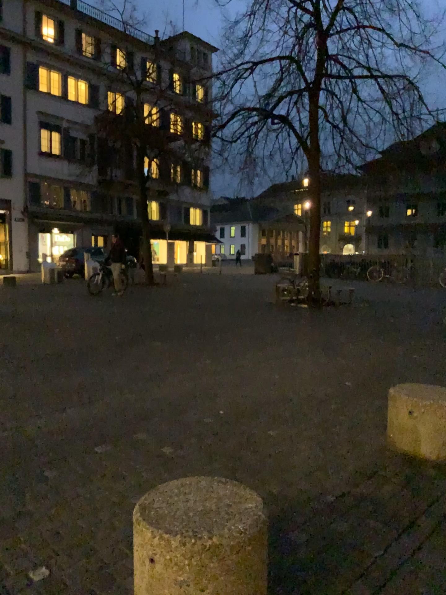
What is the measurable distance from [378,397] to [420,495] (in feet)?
6.35

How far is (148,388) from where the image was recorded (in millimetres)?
4926

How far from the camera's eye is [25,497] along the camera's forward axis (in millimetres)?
2666

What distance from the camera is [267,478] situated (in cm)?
301

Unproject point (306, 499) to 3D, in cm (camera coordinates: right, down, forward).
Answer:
(47, 116, 276)

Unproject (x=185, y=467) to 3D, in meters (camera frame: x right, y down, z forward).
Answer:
(-0.23, 1.11, 3.11)

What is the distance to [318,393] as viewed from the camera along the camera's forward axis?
4.86 metres

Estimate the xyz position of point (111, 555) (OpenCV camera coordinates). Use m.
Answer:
(-0.49, 1.16, 2.18)

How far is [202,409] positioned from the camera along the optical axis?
4.32 m

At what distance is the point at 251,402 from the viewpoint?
4.55 metres

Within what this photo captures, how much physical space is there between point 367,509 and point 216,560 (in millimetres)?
1334

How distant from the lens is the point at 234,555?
167cm

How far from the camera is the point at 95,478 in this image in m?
2.92

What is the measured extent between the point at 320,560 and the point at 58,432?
7.13ft

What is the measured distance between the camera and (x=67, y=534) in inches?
91.7
